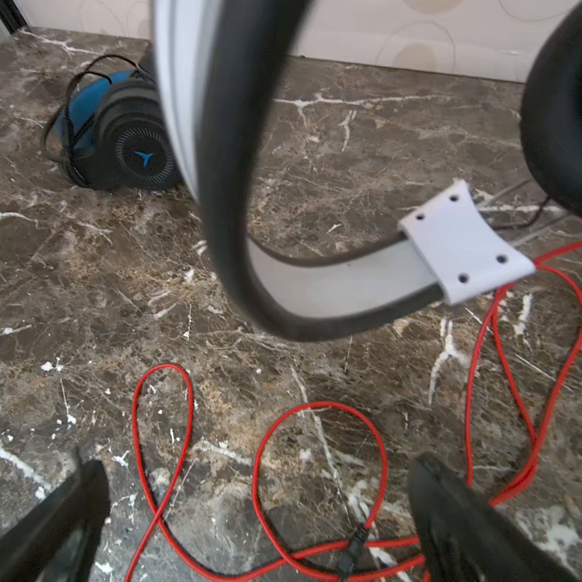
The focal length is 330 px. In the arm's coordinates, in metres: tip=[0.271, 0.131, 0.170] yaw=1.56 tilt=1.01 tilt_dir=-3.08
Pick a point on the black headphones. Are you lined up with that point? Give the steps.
Black headphones: at (111, 128)
Where the gripper would land if lowered vertically: (287, 486)
Error right in the picture ≈ -0.146 m
Error up in the picture ≈ 0.274 m
Picture right, in the arm's axes = (cos(yaw), sin(yaw)) = (cos(1.56), sin(1.56)) = (0.011, 1.000)
Picture up, in the arm's axes = (-sin(yaw), cos(yaw)) = (-1.000, 0.011)
Move = error right × picture right + error up × picture up = -0.146 × (0.011, 1.000) + 0.274 × (-1.000, 0.011) = (-0.276, -0.143) m
Target = tip + move = (0.271, 0.131) + (-0.276, -0.143) = (-0.005, -0.012) m
Distance to move = √((-0.276)² + (-0.143)²) = 0.311 m
Lined up (within 0.02 m)? 0.311 ≥ 0.02, so no
